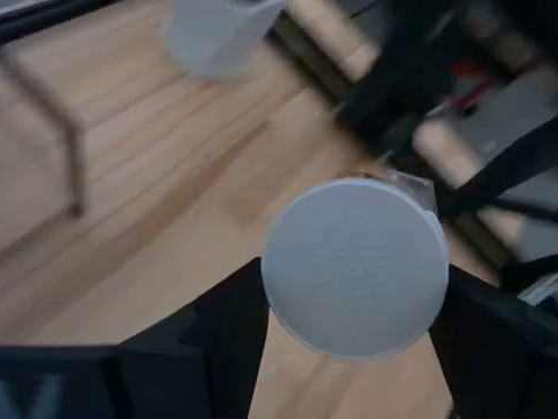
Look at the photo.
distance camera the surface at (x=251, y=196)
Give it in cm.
50.9 centimeters or so.
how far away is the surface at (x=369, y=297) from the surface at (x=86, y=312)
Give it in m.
It comes to 0.379 meters.
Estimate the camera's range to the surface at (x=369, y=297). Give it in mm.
Its depth is about 90 millimeters.
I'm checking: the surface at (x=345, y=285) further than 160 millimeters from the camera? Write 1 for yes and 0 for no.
0
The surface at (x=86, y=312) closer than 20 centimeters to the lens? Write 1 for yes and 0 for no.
0
